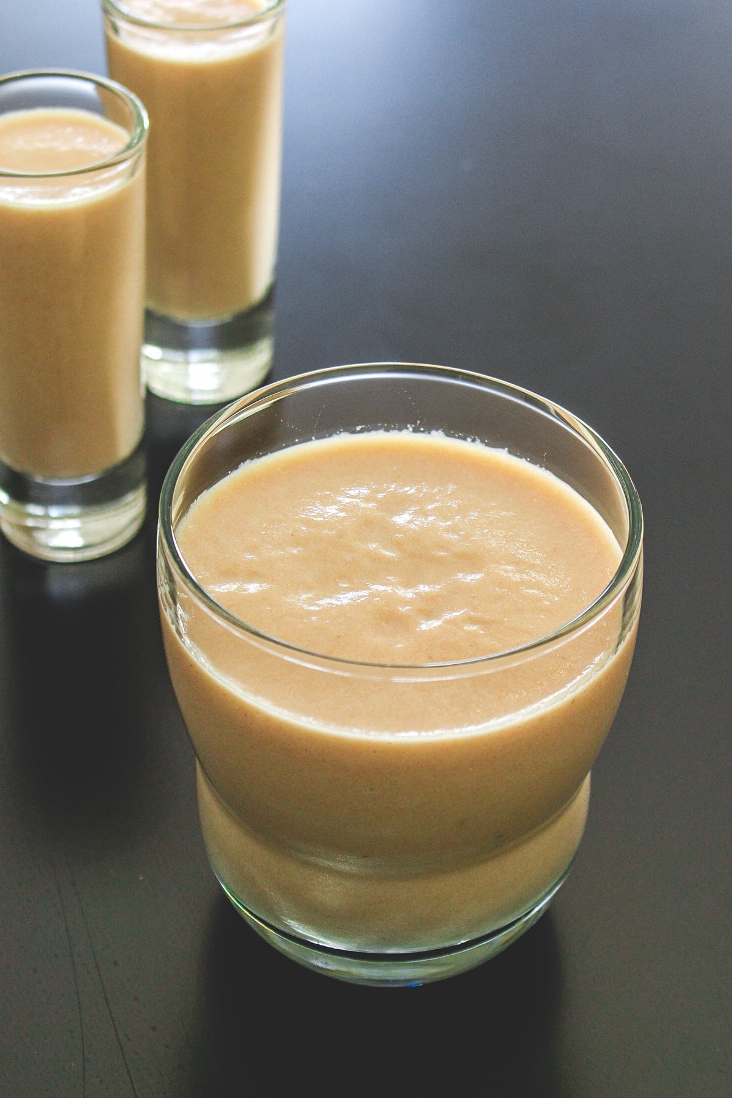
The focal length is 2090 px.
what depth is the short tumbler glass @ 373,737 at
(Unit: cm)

34.1 cm

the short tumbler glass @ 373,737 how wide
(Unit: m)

0.074 m

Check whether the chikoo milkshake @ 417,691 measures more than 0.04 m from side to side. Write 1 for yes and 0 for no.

1

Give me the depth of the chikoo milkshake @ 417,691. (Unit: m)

0.341 m

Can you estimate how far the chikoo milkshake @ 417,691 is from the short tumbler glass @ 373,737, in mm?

10 mm

